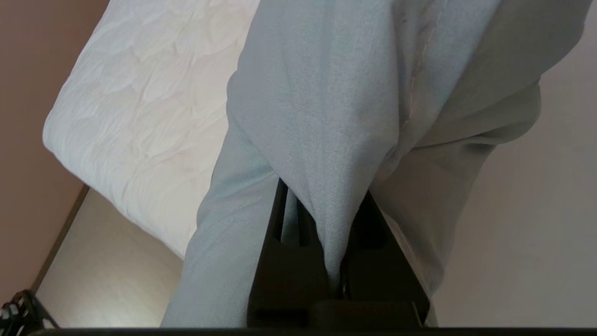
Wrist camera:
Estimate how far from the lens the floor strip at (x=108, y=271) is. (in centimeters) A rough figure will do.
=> 164 cm
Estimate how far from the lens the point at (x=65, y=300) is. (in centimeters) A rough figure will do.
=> 178 cm
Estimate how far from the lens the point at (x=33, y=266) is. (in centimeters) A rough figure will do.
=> 187 cm
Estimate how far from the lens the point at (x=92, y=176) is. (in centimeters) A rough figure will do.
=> 91 cm
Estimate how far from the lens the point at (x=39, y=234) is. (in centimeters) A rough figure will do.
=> 187 cm
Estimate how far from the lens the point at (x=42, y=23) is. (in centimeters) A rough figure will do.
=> 176 cm
